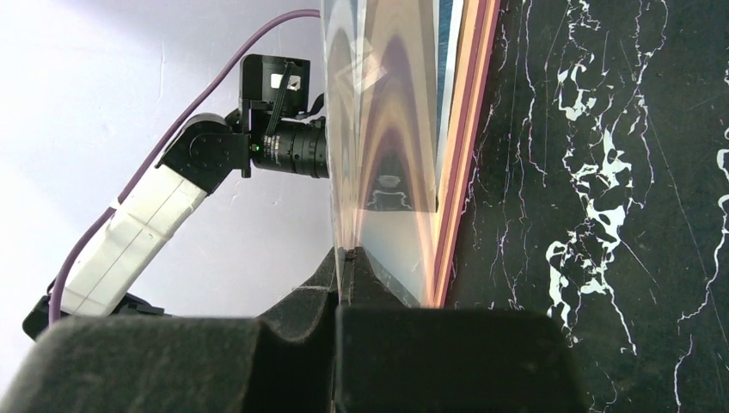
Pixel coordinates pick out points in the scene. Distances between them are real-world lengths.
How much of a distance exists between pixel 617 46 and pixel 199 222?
2.326 ft

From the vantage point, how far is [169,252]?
723 mm

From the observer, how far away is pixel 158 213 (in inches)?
14.43

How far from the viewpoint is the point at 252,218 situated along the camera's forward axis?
2.526 feet

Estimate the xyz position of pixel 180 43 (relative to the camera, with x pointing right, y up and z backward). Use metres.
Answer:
(-0.335, 0.304, -0.673)

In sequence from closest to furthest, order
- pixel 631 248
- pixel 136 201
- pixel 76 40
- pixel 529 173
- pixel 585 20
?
pixel 631 248
pixel 585 20
pixel 529 173
pixel 136 201
pixel 76 40

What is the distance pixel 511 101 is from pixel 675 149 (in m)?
0.139

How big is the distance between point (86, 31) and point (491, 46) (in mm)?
663

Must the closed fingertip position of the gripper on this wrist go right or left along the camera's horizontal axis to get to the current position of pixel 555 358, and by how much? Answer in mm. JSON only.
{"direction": "right", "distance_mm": 24}

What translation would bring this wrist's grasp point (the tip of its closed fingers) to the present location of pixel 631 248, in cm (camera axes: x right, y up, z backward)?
(18.0, -0.7, -8.9)

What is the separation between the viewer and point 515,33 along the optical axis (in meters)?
0.321

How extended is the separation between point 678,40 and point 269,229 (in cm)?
70.5

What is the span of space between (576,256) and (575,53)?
14.9 cm

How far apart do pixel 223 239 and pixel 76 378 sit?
2.543 ft

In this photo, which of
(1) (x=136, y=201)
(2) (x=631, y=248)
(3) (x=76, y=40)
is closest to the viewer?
(2) (x=631, y=248)

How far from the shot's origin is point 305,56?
2.484 ft

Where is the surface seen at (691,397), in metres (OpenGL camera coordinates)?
(0.186, -0.106, -0.211)

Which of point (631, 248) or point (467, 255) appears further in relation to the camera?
point (467, 255)

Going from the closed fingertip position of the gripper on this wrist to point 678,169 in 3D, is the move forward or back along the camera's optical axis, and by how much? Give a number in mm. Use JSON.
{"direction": "forward", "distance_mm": 63}

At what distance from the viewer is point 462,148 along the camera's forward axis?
384 mm

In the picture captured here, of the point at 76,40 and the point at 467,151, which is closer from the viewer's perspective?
the point at 467,151

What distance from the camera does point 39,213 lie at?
0.639 meters

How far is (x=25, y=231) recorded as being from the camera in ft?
2.082

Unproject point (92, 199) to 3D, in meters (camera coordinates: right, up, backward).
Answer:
(-0.490, 0.020, -0.663)

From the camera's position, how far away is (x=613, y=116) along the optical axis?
0.807 ft

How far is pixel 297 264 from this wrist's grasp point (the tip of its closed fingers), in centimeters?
69.9

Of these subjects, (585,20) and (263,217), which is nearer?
(585,20)
